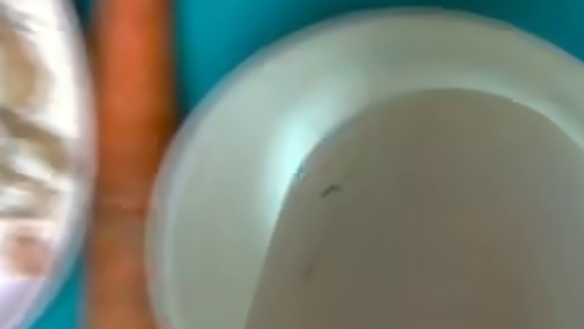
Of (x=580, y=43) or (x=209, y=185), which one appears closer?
(x=209, y=185)

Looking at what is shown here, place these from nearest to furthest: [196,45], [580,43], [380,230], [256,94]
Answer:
[380,230], [256,94], [580,43], [196,45]

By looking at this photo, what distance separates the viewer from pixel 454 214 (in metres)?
0.09

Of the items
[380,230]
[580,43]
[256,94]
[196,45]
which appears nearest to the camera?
[380,230]

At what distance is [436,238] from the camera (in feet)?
0.29

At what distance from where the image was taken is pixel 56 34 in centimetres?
20.1

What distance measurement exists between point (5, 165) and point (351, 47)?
0.12 m

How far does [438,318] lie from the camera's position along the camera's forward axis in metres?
0.07

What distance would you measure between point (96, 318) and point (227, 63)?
77 mm

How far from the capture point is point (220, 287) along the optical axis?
0.555 ft

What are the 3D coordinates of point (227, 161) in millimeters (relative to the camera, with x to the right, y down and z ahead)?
(-13, -1, 160)

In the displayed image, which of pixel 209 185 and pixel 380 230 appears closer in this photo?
pixel 380 230

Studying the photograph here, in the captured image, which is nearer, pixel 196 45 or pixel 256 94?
pixel 256 94

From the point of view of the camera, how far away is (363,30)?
0.14 m

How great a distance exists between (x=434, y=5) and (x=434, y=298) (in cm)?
12.7

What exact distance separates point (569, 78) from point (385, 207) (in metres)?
0.06

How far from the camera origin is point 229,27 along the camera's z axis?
203 mm

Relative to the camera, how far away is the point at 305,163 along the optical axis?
0.490ft

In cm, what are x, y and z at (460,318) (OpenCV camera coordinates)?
(1.8, 1.7, 7.5)

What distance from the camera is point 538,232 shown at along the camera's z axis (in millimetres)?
92

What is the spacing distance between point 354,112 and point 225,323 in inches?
2.35

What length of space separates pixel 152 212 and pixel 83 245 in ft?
0.09

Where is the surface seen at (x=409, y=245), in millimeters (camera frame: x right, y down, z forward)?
(15, 10, 88)
